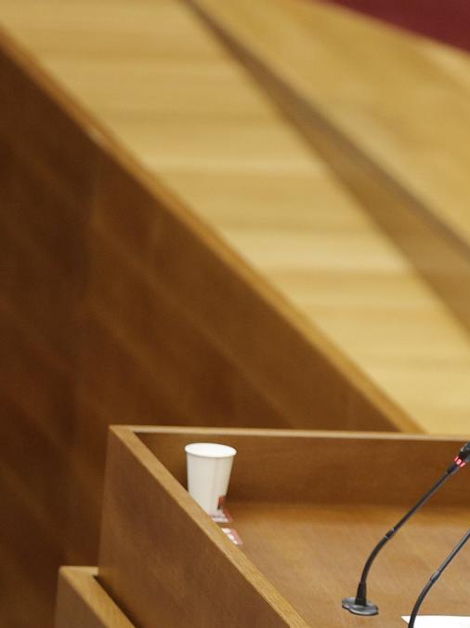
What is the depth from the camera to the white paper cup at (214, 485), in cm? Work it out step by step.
Edges: (211, 442), (211, 517)
Actual size parallel to the image plane ≈ 9.2 cm
Apparent size = 517 − 442 = 75 px
Focal length ≈ 9240 px
Distance from the camera = focal length × actual size / apparent size = 9240 × 9.2 / 75 = 1133.4 cm
